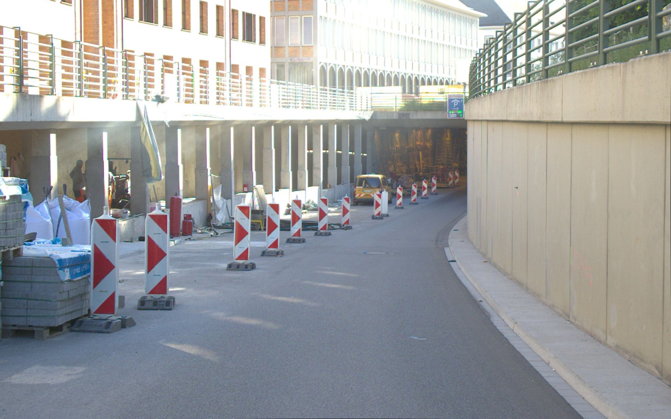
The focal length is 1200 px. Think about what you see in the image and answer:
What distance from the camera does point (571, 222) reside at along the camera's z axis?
1336 cm

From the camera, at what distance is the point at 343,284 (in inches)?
755

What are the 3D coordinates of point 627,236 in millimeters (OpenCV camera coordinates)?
(2526, 270, 10282)

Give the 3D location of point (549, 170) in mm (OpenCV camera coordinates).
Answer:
(2773, -439, 15368)

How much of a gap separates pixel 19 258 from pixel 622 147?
580 cm

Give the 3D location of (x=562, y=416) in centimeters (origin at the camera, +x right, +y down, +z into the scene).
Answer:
(157, 143, 818)

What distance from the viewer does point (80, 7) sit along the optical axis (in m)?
57.1

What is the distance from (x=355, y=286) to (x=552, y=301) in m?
4.56

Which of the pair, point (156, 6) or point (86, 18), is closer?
point (86, 18)

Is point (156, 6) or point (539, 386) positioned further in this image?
point (156, 6)

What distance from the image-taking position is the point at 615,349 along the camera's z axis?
35.2ft

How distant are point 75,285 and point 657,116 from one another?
6.21m

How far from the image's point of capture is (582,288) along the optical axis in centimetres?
1256

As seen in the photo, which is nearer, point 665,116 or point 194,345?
point 665,116

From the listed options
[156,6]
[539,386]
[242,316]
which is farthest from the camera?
[156,6]

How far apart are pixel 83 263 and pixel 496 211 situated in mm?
13767

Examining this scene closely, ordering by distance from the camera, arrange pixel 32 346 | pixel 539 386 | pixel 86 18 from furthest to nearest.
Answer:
pixel 86 18 > pixel 32 346 > pixel 539 386

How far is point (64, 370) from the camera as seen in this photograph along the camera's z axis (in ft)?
32.6

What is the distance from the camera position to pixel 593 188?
39.2ft

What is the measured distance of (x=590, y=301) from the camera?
12.0m

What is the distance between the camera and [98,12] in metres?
60.7

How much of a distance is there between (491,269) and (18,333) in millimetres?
11485

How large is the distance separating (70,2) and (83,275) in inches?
1784
